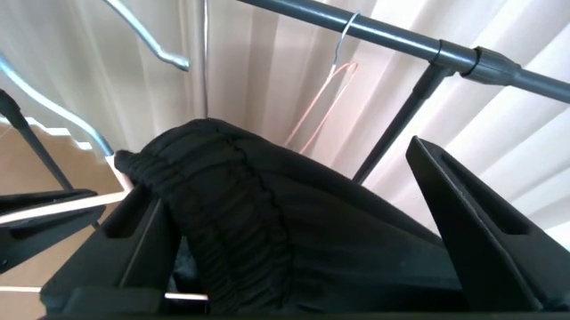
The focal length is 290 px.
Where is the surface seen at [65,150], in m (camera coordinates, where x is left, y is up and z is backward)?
(1.151, 0.053, -1.491)

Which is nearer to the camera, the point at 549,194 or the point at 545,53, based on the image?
the point at 545,53

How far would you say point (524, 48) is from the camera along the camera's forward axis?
0.590 m

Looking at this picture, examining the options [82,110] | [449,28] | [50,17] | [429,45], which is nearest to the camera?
[429,45]

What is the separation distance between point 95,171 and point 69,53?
2.428 feet

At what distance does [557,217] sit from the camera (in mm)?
1117

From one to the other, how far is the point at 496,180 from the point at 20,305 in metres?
1.847

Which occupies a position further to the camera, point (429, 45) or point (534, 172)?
point (534, 172)

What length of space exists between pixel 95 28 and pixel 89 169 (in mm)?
904

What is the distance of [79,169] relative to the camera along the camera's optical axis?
1.450 meters

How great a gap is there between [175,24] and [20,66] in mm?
652

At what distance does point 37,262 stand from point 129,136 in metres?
0.632

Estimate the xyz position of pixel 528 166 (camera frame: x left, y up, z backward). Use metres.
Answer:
(-0.834, -0.020, -0.955)

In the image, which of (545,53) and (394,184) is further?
(394,184)

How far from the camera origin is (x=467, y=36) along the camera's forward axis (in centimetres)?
59.0

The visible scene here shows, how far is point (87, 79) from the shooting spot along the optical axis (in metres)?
0.989

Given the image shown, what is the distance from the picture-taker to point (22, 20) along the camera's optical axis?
0.833 metres

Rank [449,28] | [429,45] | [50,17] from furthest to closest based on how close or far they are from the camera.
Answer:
[50,17]
[449,28]
[429,45]

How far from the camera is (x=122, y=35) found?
2.669ft

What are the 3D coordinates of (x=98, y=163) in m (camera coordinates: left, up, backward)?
(0.969, -0.013, -1.486)

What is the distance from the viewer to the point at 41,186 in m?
1.352

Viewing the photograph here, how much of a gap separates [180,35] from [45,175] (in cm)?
114.3

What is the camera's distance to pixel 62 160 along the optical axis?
144.6 centimetres
